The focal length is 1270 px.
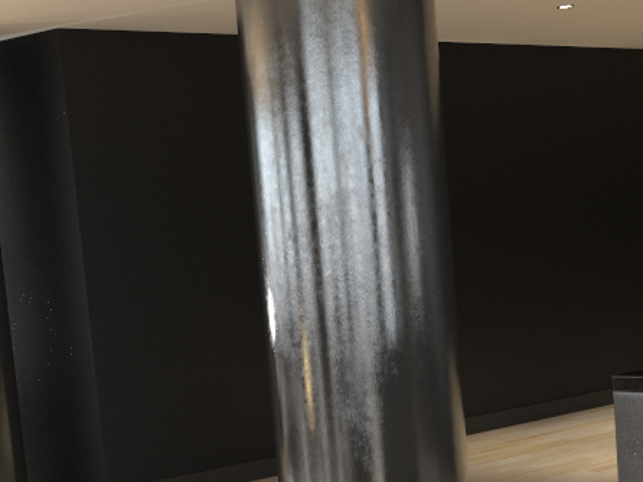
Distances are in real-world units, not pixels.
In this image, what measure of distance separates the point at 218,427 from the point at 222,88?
6.75 ft

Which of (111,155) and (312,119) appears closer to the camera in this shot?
(312,119)

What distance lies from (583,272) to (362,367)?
6636 mm

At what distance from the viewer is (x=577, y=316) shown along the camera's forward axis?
9782 millimetres

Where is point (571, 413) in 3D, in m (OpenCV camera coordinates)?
(1.90, 1.31, 9.64)

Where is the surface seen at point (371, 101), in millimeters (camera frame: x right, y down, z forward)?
(132, -367, 3509)

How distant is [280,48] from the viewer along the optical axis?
3.55 meters

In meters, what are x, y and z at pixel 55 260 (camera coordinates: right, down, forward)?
(-1.53, 0.11, 7.33)

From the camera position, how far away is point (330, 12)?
11.5ft

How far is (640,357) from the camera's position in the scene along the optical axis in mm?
10223

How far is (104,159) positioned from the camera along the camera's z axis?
7.36 metres

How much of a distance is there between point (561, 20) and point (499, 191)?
1.28m

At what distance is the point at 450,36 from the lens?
8.90 metres

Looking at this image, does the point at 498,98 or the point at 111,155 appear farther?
the point at 498,98

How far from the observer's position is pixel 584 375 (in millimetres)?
9802

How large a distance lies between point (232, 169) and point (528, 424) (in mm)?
3016

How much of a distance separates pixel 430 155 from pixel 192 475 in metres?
4.35

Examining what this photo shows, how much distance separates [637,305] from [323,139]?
285 inches

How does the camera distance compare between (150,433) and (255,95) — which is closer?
(255,95)

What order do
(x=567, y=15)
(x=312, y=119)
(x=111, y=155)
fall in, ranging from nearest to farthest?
(x=312, y=119), (x=111, y=155), (x=567, y=15)

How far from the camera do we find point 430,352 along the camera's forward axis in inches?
142

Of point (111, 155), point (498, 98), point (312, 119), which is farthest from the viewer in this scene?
point (498, 98)

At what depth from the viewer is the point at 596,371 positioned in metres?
9.89
